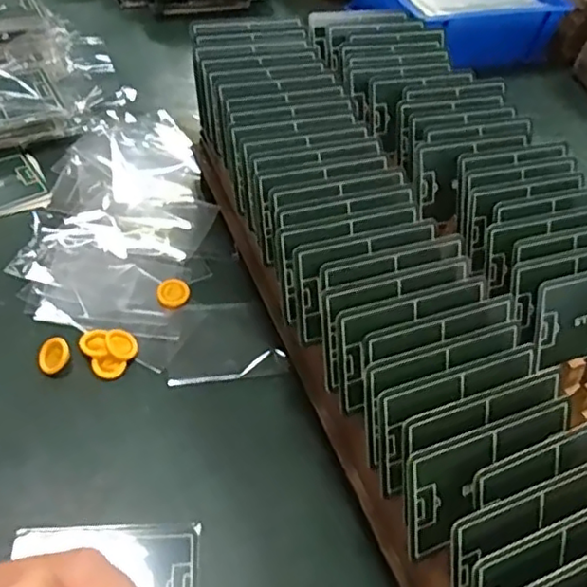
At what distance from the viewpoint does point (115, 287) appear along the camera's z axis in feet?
1.309

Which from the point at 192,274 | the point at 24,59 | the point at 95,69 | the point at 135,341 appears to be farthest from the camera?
the point at 95,69

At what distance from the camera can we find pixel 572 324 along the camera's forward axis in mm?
321

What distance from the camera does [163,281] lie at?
40.7 centimetres

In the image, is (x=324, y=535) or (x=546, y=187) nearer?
(x=324, y=535)

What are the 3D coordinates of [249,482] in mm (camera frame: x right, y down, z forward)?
(-24, 104, 336)

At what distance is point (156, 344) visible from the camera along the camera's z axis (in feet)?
1.240

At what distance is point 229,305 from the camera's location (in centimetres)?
40.7

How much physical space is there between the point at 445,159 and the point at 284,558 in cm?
24.4

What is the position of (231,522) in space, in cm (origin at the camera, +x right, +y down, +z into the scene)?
(-3.3, 12.1, 32.2)

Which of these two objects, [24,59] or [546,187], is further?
[24,59]

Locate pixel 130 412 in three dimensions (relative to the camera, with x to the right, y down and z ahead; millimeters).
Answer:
(-93, 68, 348)

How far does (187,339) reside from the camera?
15.11 inches

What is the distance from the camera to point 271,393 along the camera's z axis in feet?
1.207

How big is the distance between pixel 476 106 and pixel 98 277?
0.894ft

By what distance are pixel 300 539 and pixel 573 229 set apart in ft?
0.738

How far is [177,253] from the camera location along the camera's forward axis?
420 millimetres

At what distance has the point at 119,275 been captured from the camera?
1.326 feet

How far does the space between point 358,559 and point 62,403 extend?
18.3 centimetres

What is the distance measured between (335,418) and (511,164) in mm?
185

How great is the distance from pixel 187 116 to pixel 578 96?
0.421 metres

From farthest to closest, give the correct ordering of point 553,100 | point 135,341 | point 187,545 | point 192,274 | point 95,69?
point 553,100, point 95,69, point 192,274, point 135,341, point 187,545

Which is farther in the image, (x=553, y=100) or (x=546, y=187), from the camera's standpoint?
(x=553, y=100)
